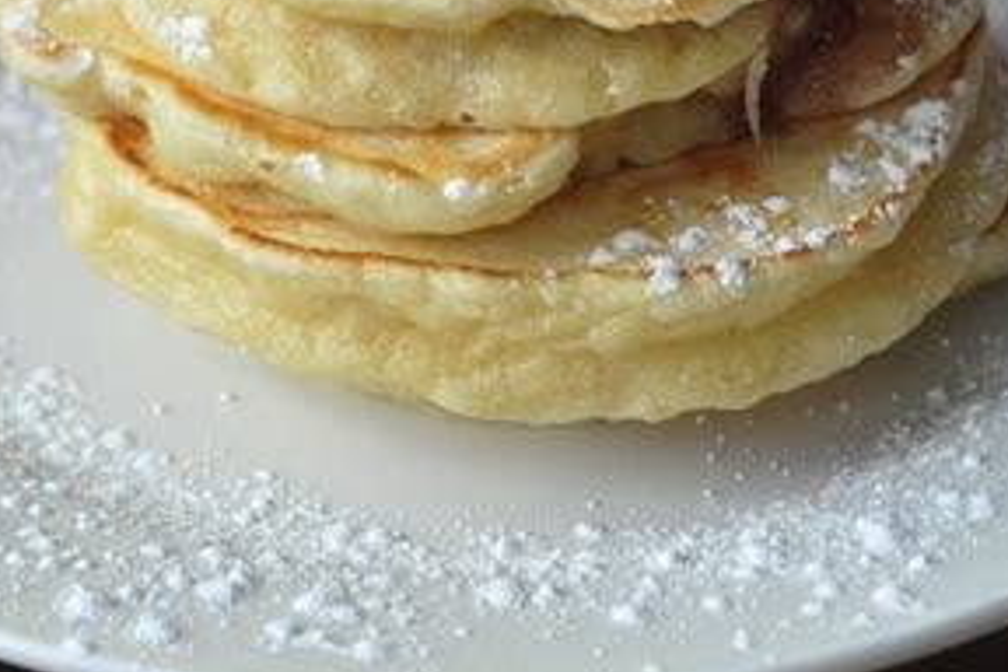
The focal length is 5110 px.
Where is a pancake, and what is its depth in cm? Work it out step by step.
Pixel: (589, 264)
Opposite edges: (92, 264), (1002, 215)
Size in the image = sqrt((1002 - 92)^2 + (264 - 215)^2) = 911 px
Real size ≈ 10.7 cm
Depth = focal length * real size / size in the image = 5110 * 10.7 / 911 = 60.0 cm
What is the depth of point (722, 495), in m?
0.604
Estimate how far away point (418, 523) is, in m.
0.602
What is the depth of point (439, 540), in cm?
59.9
